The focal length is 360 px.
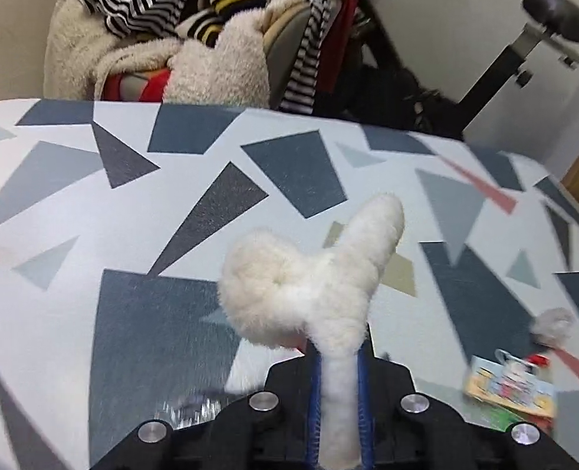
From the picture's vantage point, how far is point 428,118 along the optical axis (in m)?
0.781

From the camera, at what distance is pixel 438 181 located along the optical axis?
414 millimetres

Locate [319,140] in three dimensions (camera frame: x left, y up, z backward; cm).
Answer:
(-3.5, 11.3, -42.3)

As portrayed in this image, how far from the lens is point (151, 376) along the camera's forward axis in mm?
200

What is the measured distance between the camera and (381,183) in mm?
385

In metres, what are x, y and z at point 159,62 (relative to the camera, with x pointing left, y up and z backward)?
(0.248, 0.314, -0.587)

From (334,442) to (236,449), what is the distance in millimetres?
43

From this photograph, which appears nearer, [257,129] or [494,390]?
[494,390]

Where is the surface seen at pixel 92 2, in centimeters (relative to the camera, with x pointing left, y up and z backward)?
(42.1, 46.7, -54.6)

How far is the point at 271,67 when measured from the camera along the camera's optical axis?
0.537 metres

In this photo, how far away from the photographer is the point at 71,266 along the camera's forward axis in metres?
0.239

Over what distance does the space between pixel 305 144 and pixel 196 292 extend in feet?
0.761

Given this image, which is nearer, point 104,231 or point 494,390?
point 494,390

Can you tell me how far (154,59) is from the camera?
0.583 meters

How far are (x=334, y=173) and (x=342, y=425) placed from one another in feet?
1.029

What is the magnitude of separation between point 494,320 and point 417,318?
0.080 meters

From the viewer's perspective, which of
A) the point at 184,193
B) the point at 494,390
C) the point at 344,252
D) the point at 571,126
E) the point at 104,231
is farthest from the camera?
the point at 571,126

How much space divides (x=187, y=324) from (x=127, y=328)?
0.137 feet

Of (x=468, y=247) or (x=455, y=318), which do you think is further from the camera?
(x=468, y=247)

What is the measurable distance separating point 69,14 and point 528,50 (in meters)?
1.076

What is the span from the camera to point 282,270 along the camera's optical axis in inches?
4.98

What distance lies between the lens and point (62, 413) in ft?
0.551

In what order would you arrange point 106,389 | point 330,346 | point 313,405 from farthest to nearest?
1. point 106,389
2. point 330,346
3. point 313,405
